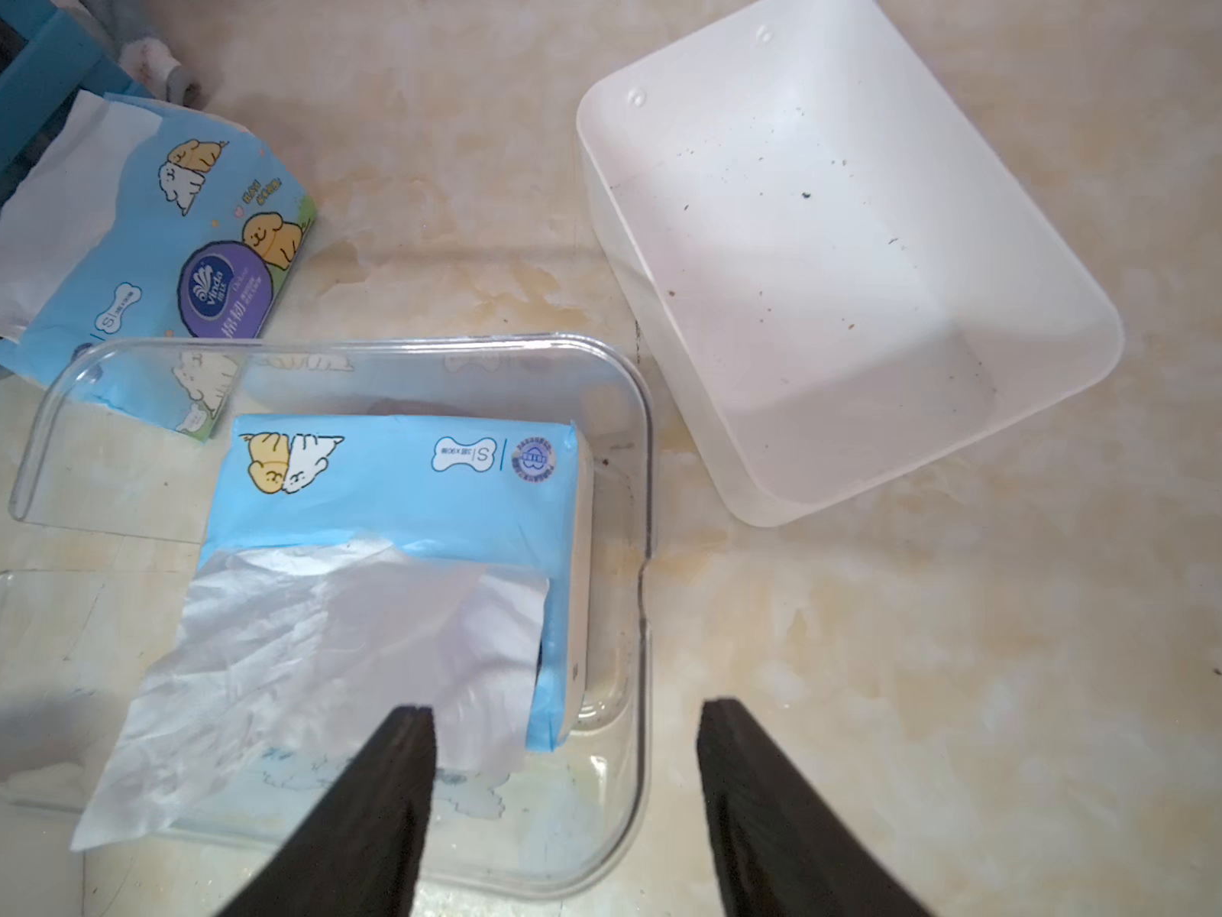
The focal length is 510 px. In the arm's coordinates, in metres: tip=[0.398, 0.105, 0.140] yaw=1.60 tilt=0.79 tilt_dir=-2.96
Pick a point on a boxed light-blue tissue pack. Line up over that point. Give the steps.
Boxed light-blue tissue pack: pixel (465, 488)
Spot straight below the gripper: (607, 681)
Error right in the picture ~ -0.042 m
Error up in the picture ~ 0.061 m
Picture right, in the arm's axes = (cos(yaw), sin(yaw)) = (cos(1.60), sin(1.60)) = (-0.029, 1.000)
Picture up, in the arm's axes = (-sin(yaw), cos(yaw)) = (-1.000, -0.029)
Move = error right * picture right + error up * picture up = -0.042 * (-0.029, 1.000) + 0.061 * (-1.000, -0.029) = (-0.060, -0.044) m
Target = tip + move = (0.398, 0.105) + (-0.060, -0.044) = (0.338, 0.061) m
Distance to move = sqrt((-0.060)**2 + (-0.044)**2) = 0.074 m
Lined up before the move (within 0.02 m)? 0.074 >= 0.02, so no
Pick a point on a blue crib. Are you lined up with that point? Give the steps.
Blue crib: pixel (58, 40)
Spot straight below the gripper: (607, 681)
Error right in the picture ~ -0.271 m
Error up in the picture ~ 0.285 m
Picture right, in the arm's axes = (cos(yaw), sin(yaw)) = (cos(1.60), sin(1.60)) = (-0.029, 1.000)
Picture up, in the arm's axes = (-sin(yaw), cos(yaw)) = (-1.000, -0.029)
Move = error right * picture right + error up * picture up = -0.271 * (-0.029, 1.000) + 0.285 * (-1.000, -0.029) = (-0.277, -0.279) m
Target = tip + move = (0.398, 0.105) + (-0.277, -0.279) = (0.121, -0.174) m
Distance to move = sqrt((-0.277)**2 + (-0.279)**2) = 0.393 m
Lined up (within 0.02 m)? 0.393 >= 0.02, so no
